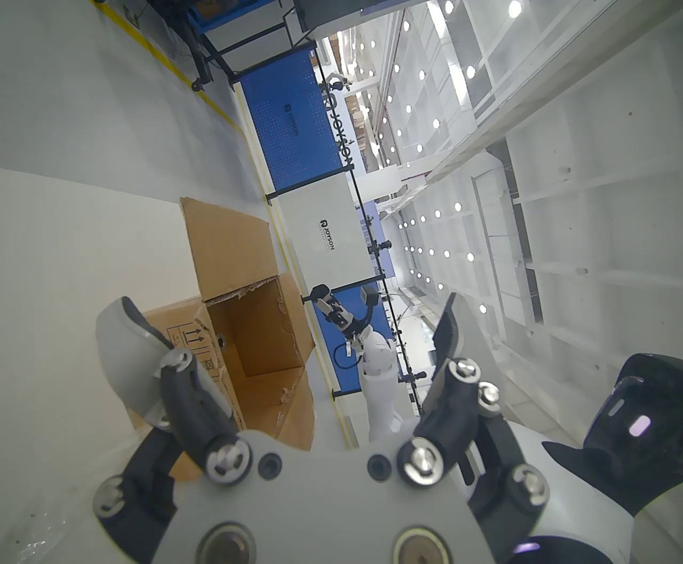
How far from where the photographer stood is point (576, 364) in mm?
4217

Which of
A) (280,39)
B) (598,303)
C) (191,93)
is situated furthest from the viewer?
(598,303)

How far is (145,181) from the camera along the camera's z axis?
129.9 cm

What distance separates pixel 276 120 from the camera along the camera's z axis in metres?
3.018

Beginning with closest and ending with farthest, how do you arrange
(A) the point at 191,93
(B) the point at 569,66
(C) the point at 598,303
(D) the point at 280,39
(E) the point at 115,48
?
(E) the point at 115,48 → (A) the point at 191,93 → (D) the point at 280,39 → (B) the point at 569,66 → (C) the point at 598,303

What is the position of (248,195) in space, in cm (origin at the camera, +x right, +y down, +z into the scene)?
(-82.2, -95.4, 267.0)

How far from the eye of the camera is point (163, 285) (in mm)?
450

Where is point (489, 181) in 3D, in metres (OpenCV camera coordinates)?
(3.297, -2.127, 5.034)

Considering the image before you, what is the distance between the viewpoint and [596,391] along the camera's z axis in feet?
12.857

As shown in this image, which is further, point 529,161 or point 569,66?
point 529,161

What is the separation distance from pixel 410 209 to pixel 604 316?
472.4 centimetres

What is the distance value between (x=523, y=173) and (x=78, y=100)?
5.860m

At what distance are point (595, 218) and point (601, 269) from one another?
30.14 inches

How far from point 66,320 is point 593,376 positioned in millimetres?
6189

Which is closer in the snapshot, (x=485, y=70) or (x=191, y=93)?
(x=191, y=93)

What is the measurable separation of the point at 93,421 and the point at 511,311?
260.73 inches

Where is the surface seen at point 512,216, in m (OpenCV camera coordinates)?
(3.605, -1.357, 4.817)

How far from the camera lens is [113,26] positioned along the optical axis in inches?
50.35

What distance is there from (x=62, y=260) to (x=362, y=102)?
791.6 cm

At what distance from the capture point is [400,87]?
6157 millimetres

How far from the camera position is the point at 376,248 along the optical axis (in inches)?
127.12

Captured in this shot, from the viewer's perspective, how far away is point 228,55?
8.520 feet
